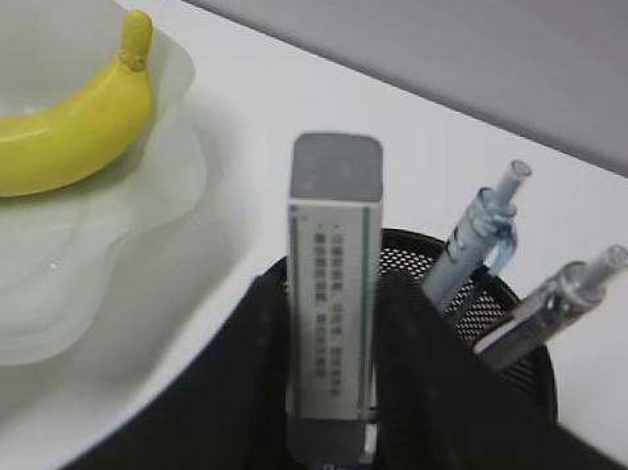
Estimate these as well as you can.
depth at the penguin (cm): not found
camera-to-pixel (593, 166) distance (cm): 31.2
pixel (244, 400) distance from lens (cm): 8.1
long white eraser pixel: (333, 215)
